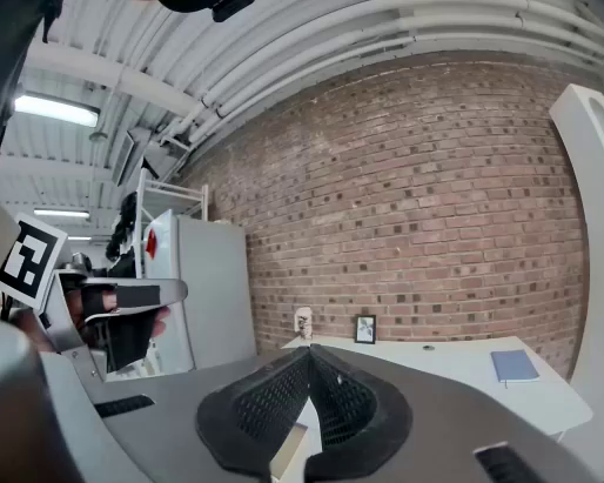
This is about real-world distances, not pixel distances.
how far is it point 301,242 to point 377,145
71.0 centimetres.
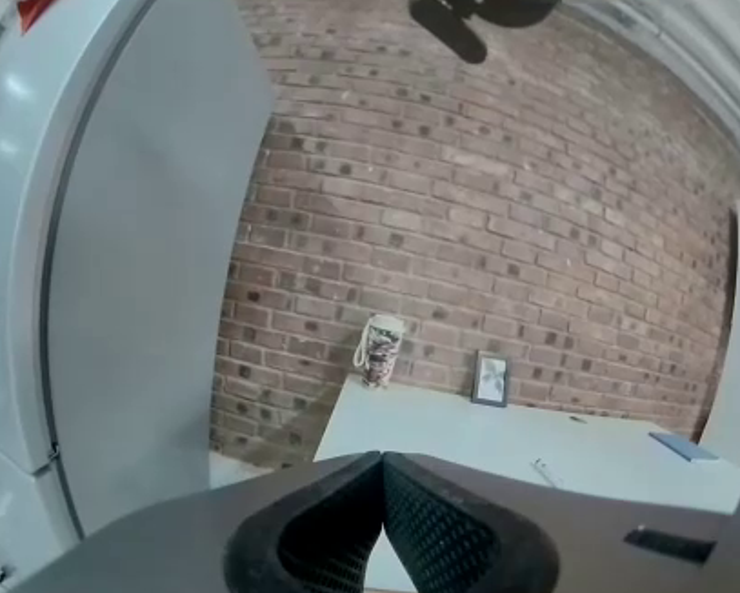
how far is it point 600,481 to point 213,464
104.3 centimetres.
